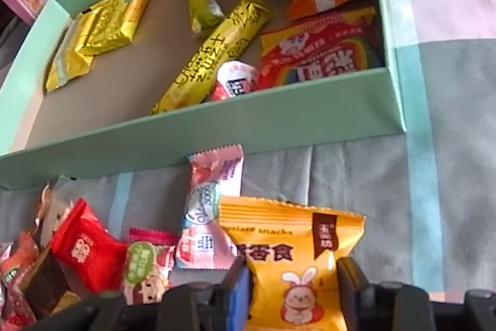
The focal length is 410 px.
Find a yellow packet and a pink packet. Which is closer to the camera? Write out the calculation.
Yellow packet: pixel (292, 245), depth: about 13.9 cm
Pink packet: pixel (203, 248), depth: about 23.5 cm
Depths: 13.9 < 23.5
Closer: yellow packet
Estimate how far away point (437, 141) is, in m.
0.219
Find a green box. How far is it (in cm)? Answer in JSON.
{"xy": [56, 126], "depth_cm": 35.7}
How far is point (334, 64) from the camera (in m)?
0.235
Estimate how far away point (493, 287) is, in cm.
17.5
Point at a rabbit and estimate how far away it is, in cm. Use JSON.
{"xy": [301, 308], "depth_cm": 13.6}
